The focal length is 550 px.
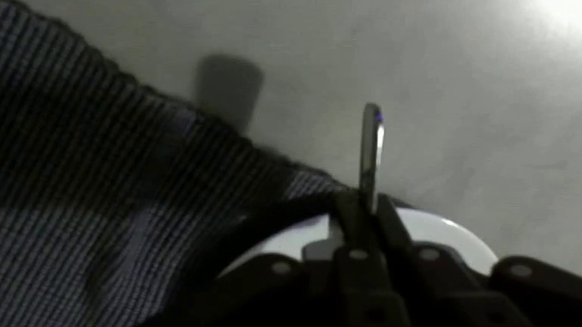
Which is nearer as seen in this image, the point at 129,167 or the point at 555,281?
the point at 555,281

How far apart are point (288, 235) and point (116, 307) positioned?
6.7cm

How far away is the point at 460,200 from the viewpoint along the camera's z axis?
0.22 metres

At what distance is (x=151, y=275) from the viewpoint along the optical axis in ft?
0.63

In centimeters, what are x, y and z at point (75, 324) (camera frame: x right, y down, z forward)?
(-7.8, 5.8, 19.6)

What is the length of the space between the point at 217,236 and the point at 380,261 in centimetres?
8.1

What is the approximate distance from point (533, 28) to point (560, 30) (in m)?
0.01

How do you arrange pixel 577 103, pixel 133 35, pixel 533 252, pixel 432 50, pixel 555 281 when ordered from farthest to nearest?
pixel 533 252
pixel 577 103
pixel 432 50
pixel 133 35
pixel 555 281

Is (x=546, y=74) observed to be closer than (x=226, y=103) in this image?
No

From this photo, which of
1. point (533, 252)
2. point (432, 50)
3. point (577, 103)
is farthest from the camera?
point (533, 252)

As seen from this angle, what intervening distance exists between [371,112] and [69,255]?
0.11 m

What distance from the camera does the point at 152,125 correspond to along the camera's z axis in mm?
173

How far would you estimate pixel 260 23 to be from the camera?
16.9 centimetres

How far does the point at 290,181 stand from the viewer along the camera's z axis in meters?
0.19

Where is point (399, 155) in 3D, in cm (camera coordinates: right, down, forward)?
(3.9, -0.3, 20.3)

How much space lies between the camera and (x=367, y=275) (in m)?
0.12

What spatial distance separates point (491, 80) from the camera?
7.75 inches

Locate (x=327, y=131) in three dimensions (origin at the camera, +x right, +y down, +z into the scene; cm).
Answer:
(1.3, -1.1, 19.1)

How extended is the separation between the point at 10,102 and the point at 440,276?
12.9 centimetres

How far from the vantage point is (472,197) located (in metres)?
0.22

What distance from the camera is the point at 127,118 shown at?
0.17 metres

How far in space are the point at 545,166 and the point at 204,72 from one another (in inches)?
5.45

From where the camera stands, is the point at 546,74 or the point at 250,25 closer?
the point at 250,25
